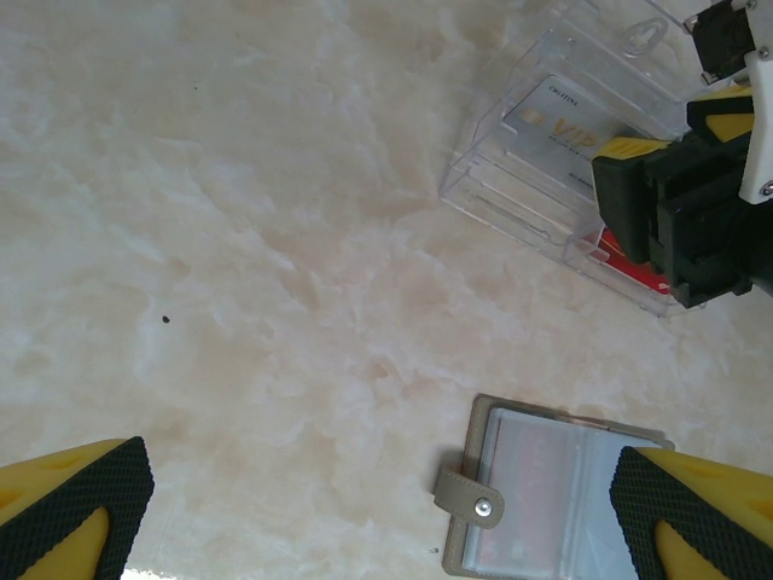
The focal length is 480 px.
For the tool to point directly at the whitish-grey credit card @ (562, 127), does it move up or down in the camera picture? up
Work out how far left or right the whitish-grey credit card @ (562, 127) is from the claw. right: 10.1 centimetres
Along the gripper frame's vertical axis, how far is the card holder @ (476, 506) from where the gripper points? down: 14.6 centimetres
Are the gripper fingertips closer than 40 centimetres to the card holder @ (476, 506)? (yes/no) yes
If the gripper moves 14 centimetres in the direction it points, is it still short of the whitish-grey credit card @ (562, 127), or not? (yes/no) yes
